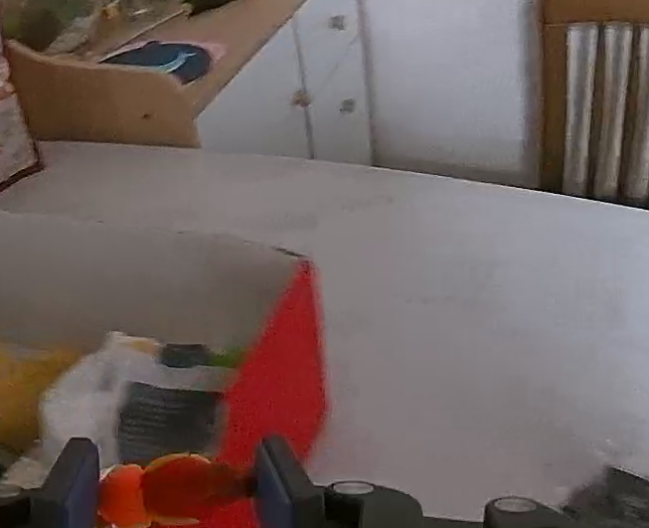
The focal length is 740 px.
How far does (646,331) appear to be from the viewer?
1.372 feet

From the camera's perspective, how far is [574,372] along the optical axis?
1.316 ft

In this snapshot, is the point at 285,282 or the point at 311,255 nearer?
the point at 285,282

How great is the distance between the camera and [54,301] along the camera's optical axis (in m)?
0.429

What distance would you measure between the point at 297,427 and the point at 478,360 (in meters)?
0.120

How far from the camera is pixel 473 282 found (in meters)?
0.474

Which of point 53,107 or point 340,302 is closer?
point 340,302

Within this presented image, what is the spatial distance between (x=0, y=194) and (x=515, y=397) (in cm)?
49.0

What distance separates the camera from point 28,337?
1.505 ft

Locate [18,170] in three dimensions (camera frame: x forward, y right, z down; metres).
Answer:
(0.640, -0.280, -0.089)

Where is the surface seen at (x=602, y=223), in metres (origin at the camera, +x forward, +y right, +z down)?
(0.521, 0.207, -0.030)

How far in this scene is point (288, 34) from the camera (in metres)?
0.877

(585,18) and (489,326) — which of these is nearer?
(489,326)

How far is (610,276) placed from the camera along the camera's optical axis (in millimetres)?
465

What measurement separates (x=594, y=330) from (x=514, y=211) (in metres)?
0.142

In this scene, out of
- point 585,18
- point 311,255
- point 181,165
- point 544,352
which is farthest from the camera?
point 585,18

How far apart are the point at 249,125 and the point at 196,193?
0.221 m

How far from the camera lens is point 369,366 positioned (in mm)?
425

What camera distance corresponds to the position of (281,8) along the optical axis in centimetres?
88.2

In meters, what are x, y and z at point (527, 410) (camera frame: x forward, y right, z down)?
(0.383, 0.111, 0.076)

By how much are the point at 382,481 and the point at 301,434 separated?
4.7 centimetres

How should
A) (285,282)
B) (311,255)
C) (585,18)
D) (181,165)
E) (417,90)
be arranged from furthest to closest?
(417,90), (585,18), (181,165), (311,255), (285,282)

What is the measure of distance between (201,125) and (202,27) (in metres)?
0.214
